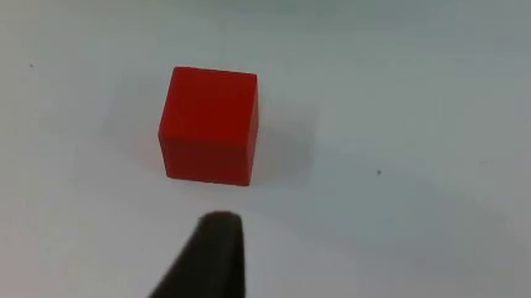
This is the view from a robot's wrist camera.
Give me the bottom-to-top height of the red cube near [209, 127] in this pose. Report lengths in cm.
In this pose, the height of the red cube near [209, 127] is 5.1 centimetres.
